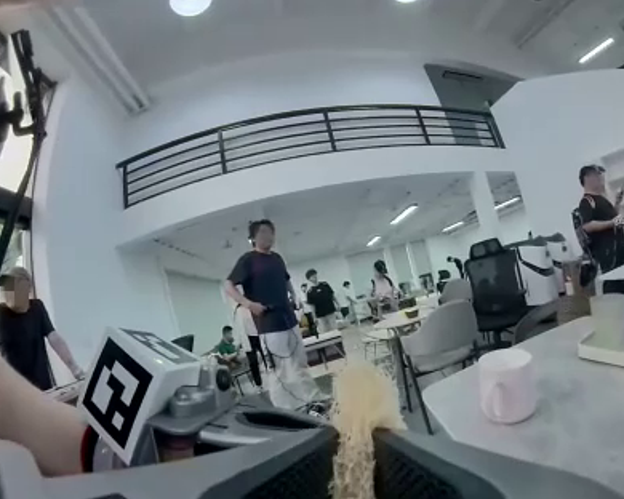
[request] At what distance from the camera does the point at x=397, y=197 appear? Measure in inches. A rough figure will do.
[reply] 170 in
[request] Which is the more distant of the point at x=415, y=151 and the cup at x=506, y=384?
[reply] the point at x=415, y=151
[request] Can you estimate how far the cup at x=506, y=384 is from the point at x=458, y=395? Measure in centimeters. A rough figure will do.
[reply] 15 cm
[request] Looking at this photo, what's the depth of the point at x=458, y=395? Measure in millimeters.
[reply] 337 mm
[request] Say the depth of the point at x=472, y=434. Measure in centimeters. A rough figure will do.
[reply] 22 cm
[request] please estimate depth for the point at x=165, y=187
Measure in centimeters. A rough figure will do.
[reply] 323 cm
